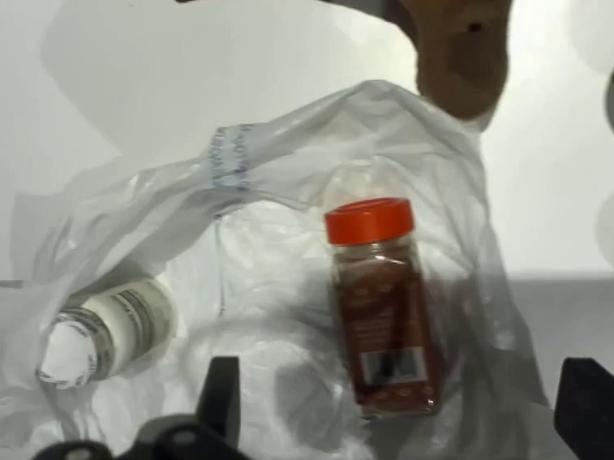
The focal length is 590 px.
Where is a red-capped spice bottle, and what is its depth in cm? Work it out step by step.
Pixel: (388, 324)
Endpoints: (360, 201), (403, 414)
Size in the image = √((403 - 360)² + (414 - 201)²) = 217 px
True size ≈ 10.8 cm
Distance from the camera = focal length · true size / size in the image = 590 · 10.8 / 217 = 29.4 cm
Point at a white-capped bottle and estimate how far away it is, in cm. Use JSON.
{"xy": [128, 320], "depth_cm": 30.9}
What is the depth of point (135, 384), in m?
0.37
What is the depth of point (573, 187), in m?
0.29
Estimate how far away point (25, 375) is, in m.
0.29
